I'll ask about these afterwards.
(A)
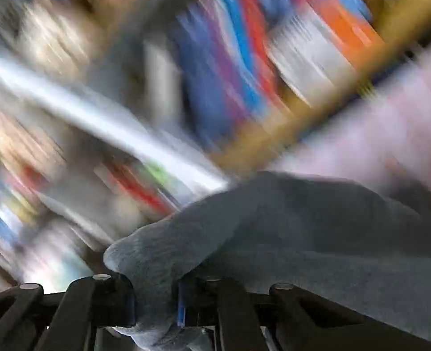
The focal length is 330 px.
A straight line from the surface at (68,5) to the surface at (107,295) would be 0.437 m long.
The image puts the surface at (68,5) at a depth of 0.386 m.
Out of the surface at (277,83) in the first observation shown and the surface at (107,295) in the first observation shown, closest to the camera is the surface at (107,295) in the first observation shown.
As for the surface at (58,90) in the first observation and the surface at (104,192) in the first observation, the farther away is the surface at (104,192) in the first observation.
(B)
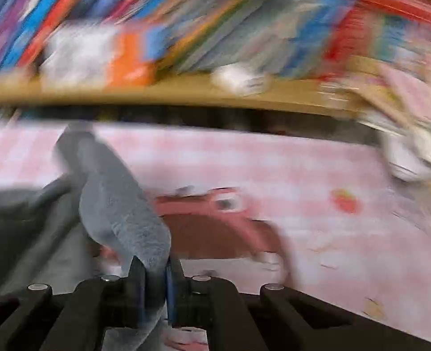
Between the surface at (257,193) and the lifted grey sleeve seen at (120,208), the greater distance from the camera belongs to the surface at (257,193).
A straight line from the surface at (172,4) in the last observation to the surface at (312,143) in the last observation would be 0.268 m long.
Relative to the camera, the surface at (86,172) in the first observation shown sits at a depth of 0.890 m.
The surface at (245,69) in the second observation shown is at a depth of 0.440 m.
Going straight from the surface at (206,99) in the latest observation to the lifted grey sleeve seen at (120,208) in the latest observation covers 0.309 m.
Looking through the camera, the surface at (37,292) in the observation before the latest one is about 0.076 m away.
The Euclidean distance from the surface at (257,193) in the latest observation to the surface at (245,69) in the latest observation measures 0.185 m.
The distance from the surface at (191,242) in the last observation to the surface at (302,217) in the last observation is 0.119 m.
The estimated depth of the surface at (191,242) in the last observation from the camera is 0.287 m.
